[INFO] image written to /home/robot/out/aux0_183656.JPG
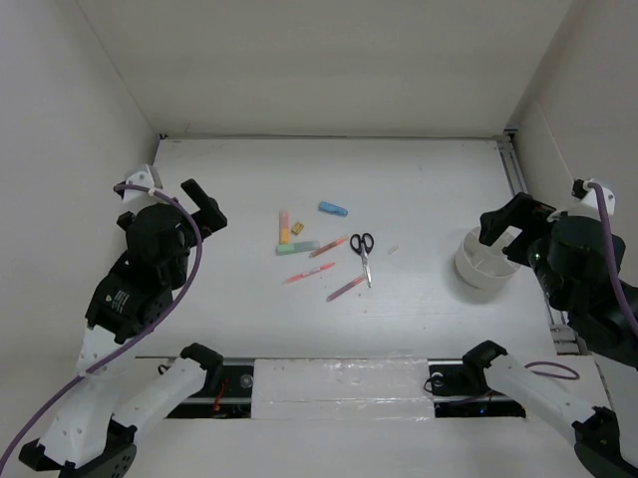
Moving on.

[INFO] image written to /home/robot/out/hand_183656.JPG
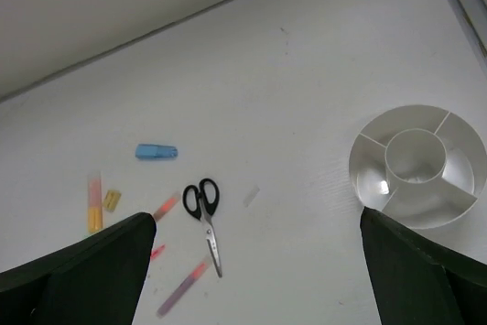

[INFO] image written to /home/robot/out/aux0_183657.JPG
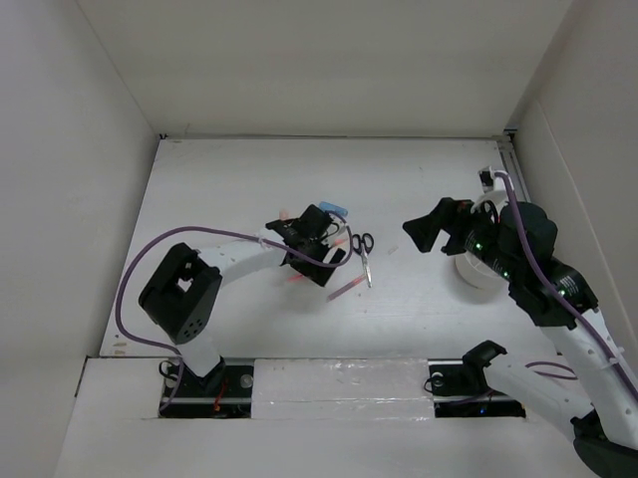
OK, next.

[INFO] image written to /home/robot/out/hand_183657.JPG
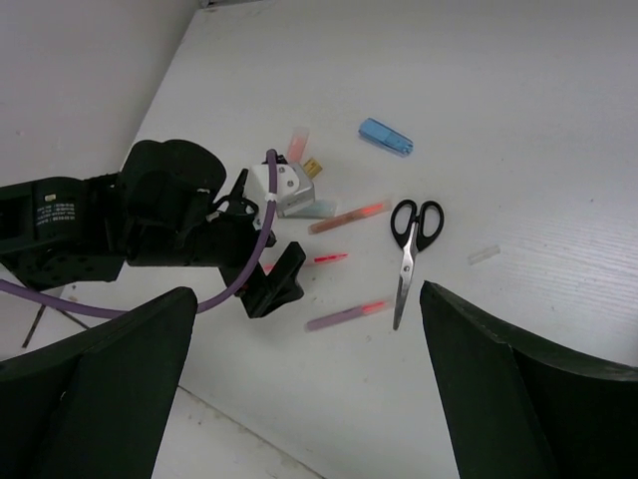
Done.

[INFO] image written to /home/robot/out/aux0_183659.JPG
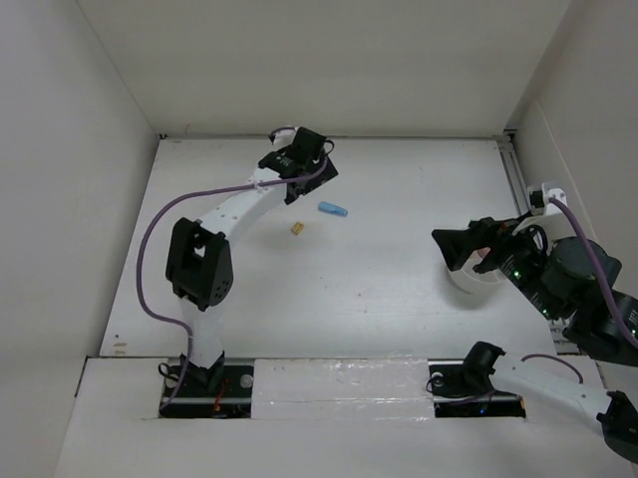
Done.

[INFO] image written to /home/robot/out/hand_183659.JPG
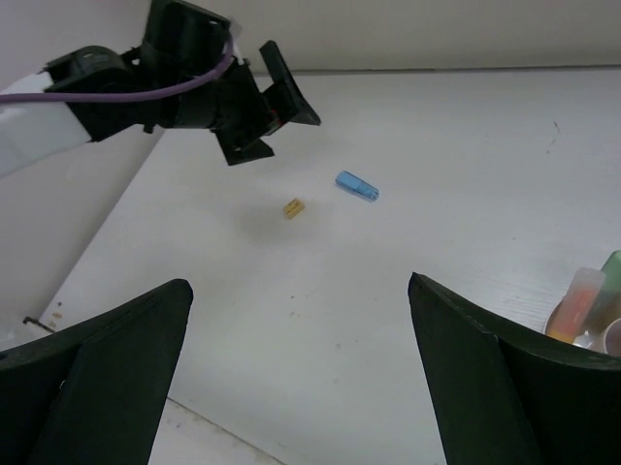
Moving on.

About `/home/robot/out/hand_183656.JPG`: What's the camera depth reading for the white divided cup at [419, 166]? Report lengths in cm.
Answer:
39.9 centimeters
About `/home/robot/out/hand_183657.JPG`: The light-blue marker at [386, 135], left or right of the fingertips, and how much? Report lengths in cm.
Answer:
right 9.4 centimeters
